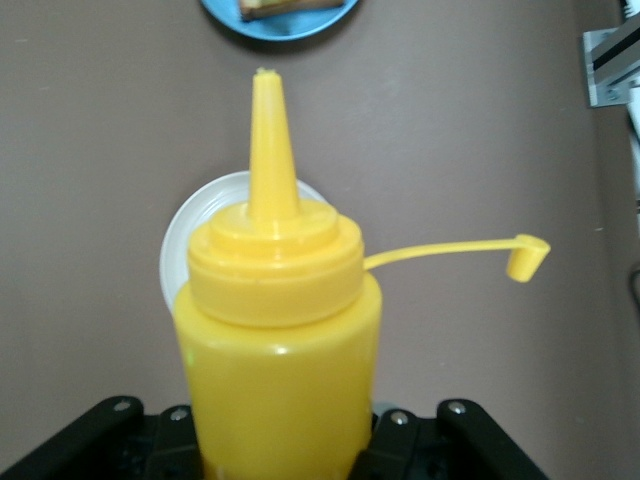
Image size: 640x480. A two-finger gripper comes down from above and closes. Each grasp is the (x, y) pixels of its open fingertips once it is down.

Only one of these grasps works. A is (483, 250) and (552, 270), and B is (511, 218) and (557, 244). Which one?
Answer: A

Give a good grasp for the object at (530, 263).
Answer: [[504, 279], [540, 233]]

